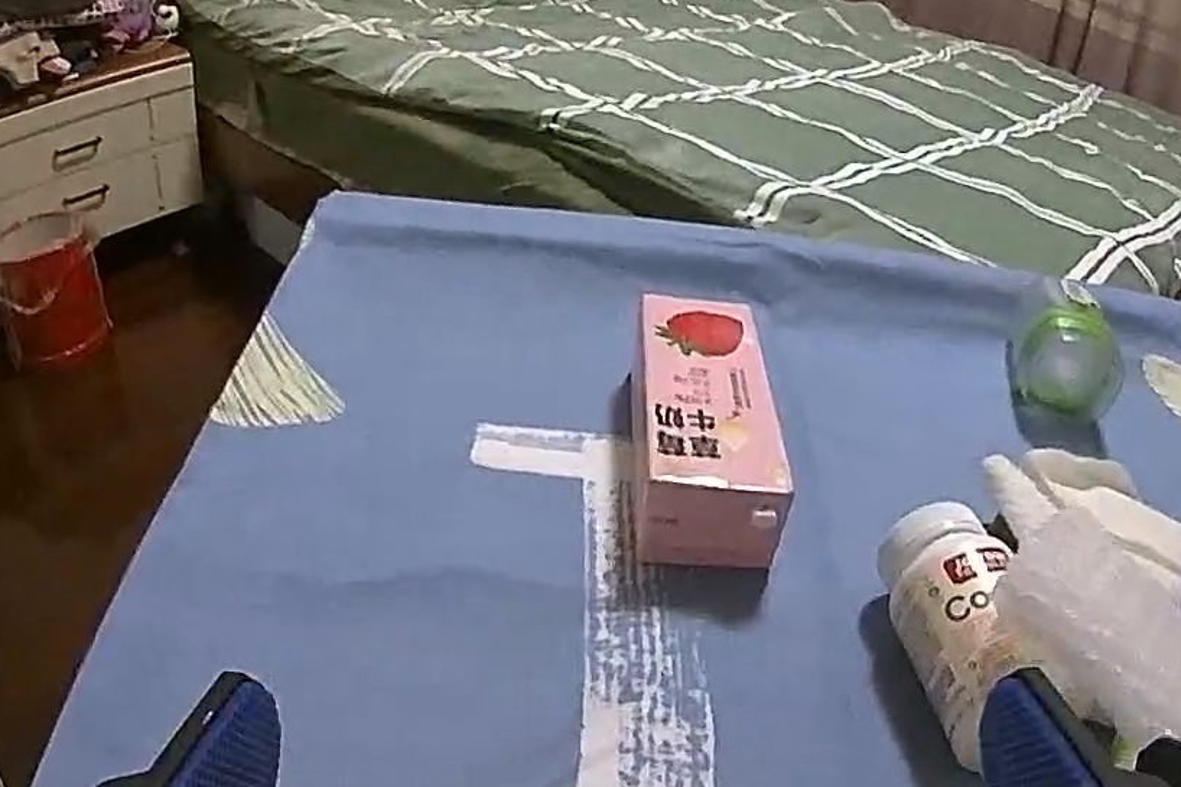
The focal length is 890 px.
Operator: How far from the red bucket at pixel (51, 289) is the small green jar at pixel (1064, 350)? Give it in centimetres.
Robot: The distance from the small green jar at pixel (1064, 350) to the red bucket at pixel (51, 289) is 168.4 centimetres.
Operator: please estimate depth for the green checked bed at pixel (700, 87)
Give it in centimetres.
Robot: Measured from the camera, the green checked bed at pixel (700, 87) is 138.4 centimetres away.
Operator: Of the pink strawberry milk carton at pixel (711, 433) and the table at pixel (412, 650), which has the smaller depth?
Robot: Comparing the pink strawberry milk carton at pixel (711, 433) and the table at pixel (412, 650), the smaller distance from the camera belongs to the table.
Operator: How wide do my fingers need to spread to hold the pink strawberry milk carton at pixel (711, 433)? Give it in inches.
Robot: The pink strawberry milk carton at pixel (711, 433) is approximately 2.1 inches in width.
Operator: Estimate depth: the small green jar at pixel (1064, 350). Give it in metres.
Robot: The small green jar at pixel (1064, 350) has a depth from the camera of 0.398 metres.
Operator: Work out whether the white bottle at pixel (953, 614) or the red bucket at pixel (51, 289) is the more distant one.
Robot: Of the white bottle at pixel (953, 614) and the red bucket at pixel (51, 289), the camera is farther from the red bucket.
